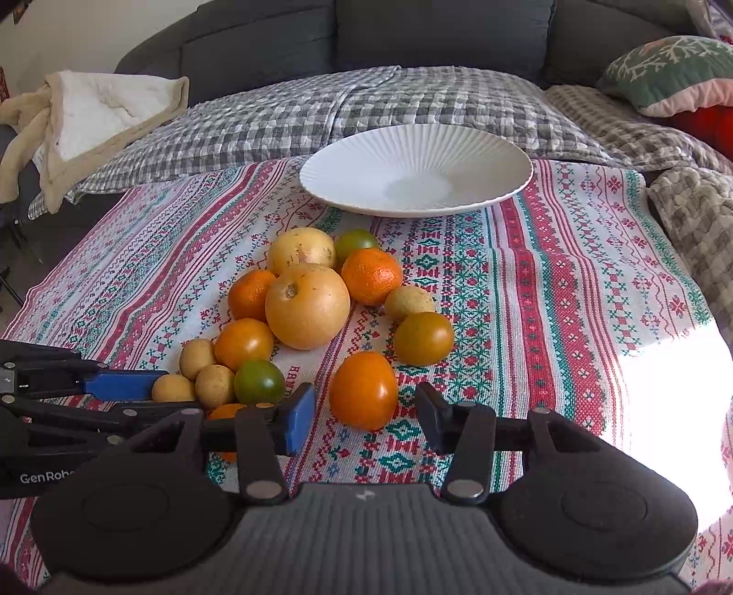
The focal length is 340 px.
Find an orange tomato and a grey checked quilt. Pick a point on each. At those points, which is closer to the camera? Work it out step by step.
Orange tomato: pixel (364, 389), depth ≈ 14.8 cm
Grey checked quilt: pixel (321, 105), depth ≈ 41.2 cm
Depths: 14.8 < 41.2
Closer to the camera: orange tomato
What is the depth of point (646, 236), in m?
0.223
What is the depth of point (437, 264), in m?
0.229
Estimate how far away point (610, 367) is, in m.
0.151
